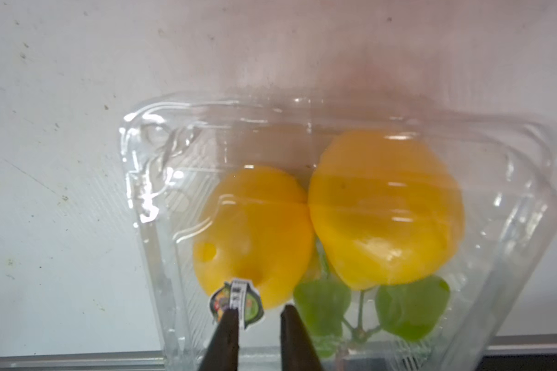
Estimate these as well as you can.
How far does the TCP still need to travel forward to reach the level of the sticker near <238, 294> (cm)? Approx. 2.2 cm
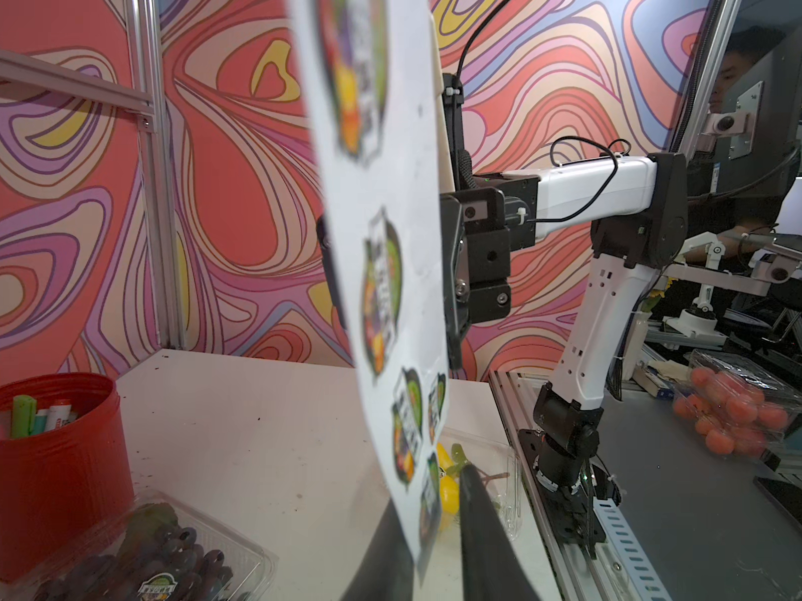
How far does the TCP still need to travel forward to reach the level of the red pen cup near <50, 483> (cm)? Approx. 14.0 cm
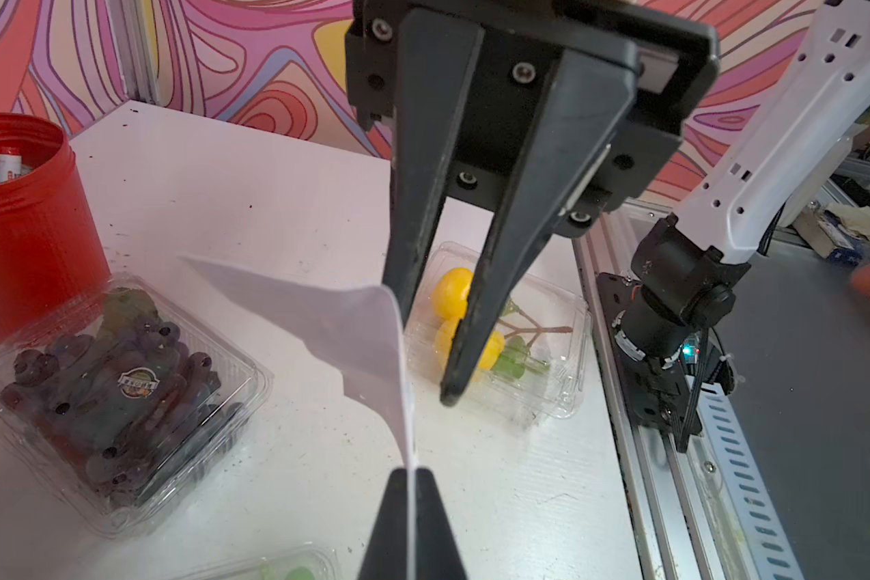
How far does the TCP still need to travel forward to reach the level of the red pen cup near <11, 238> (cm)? Approx. 24.3 cm
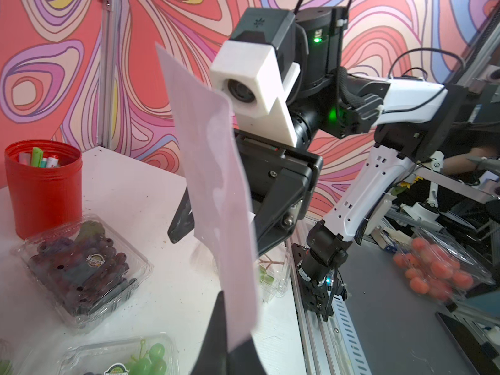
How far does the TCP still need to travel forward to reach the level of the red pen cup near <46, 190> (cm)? Approx. 25.6 cm
